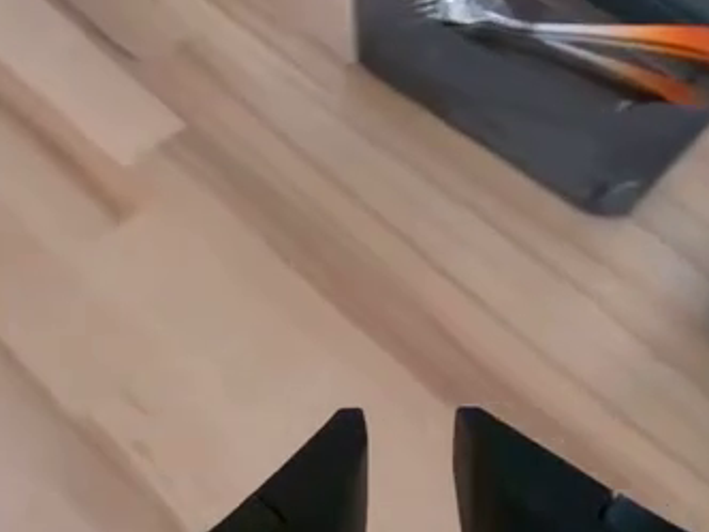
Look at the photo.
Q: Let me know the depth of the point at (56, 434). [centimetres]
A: About 26.7 cm.
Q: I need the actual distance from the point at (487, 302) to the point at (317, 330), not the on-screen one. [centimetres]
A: About 8.0 cm.
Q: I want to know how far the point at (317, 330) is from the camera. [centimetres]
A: About 30.3 cm.
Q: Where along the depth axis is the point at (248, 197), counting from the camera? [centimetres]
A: About 33.8 cm.
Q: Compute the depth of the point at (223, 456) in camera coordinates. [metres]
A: About 0.269 m.
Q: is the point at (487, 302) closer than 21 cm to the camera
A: No.
